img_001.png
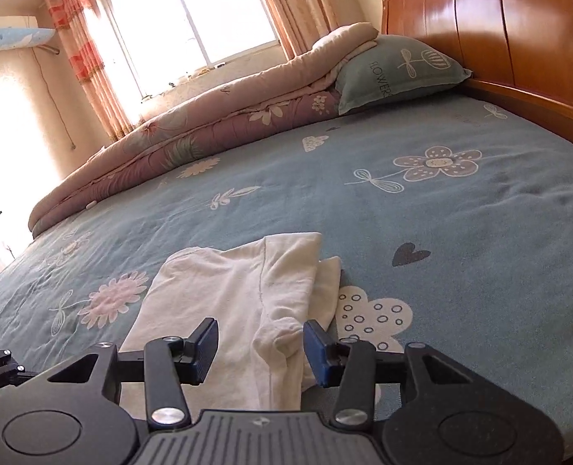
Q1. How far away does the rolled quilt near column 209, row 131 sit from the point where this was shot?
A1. Looks like 1054 millimetres.

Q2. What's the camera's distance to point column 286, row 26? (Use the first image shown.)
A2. Roughly 2071 millimetres.

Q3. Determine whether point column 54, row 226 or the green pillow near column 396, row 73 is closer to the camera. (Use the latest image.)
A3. The green pillow near column 396, row 73 is nearer.

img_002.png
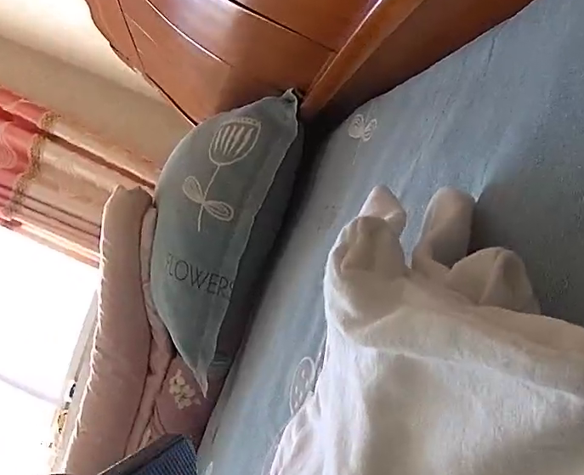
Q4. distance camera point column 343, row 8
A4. It's 523 millimetres away.

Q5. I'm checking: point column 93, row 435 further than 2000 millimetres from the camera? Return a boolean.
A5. false

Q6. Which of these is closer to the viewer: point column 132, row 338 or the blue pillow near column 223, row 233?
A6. It looks like the blue pillow near column 223, row 233 is nearer.

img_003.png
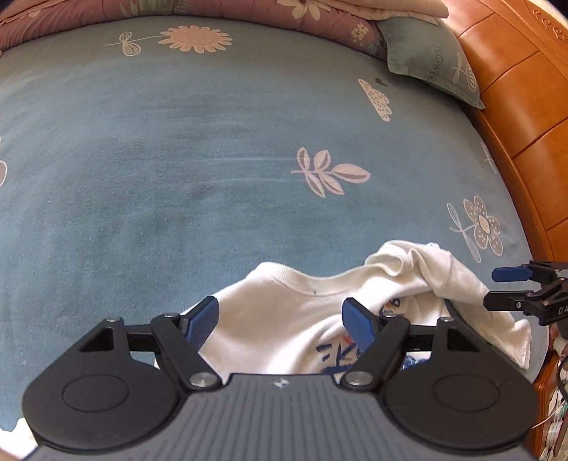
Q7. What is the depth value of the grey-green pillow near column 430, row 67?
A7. The depth is 537 millimetres.

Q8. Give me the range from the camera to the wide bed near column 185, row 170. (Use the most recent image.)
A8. I'd say 284 millimetres.

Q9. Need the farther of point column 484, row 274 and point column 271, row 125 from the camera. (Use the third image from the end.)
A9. Point column 271, row 125 sits farther back.

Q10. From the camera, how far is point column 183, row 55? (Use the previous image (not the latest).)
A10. It's roughly 1051 millimetres from the lens.

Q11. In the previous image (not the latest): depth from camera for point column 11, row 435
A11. About 2720 millimetres.

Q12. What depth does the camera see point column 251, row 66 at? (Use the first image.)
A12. Roughly 2361 millimetres.

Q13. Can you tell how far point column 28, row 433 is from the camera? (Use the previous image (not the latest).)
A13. I'd say 2728 millimetres.

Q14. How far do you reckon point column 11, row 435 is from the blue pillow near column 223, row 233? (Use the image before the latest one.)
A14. Approximately 2409 millimetres.

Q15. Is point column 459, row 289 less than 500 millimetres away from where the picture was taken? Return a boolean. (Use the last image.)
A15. true

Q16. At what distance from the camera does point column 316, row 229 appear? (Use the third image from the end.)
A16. Depth: 415 millimetres.

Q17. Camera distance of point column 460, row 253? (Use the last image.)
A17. Roughly 394 millimetres from the viewpoint.

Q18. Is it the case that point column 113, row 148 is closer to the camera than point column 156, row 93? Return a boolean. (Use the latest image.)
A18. true

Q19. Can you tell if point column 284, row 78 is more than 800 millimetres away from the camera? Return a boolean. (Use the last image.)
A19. false

